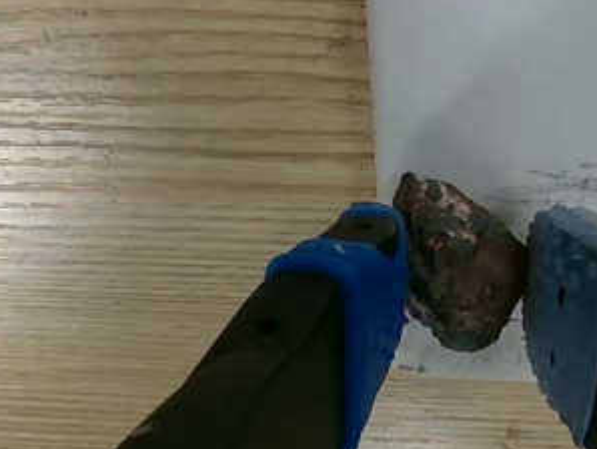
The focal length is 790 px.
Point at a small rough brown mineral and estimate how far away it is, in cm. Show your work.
Position in the image: (465, 259)
Opposite edges: (411, 266), (524, 249)
Size in the image = √((524 − 411)² + (266 − 249)²) = 114 px
Real size ≈ 1.9 cm
Depth = focal length × real size / size in the image = 790 × 1.9 / 114 = 13.2 cm
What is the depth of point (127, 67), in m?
0.126
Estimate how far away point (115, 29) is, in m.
0.123
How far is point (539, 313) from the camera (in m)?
0.136
